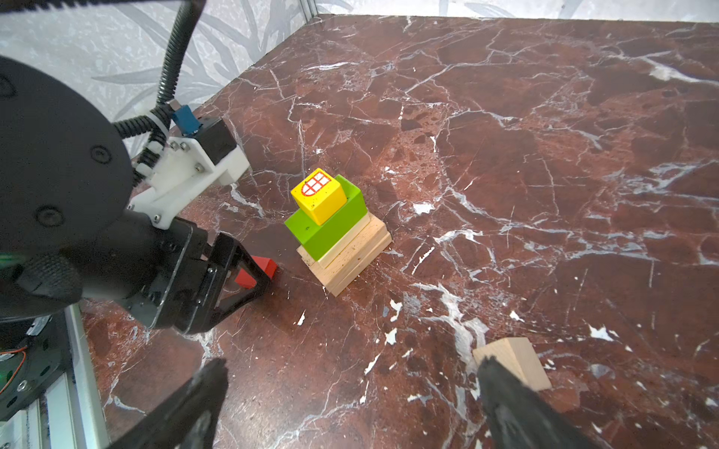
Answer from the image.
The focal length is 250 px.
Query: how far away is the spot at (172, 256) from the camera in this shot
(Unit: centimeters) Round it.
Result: About 17 cm.
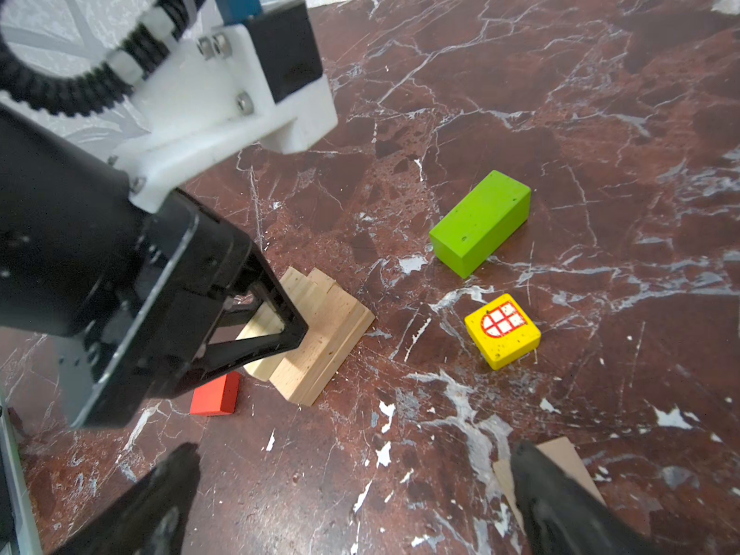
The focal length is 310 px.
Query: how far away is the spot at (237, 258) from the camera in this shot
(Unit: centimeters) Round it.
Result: About 10 cm.
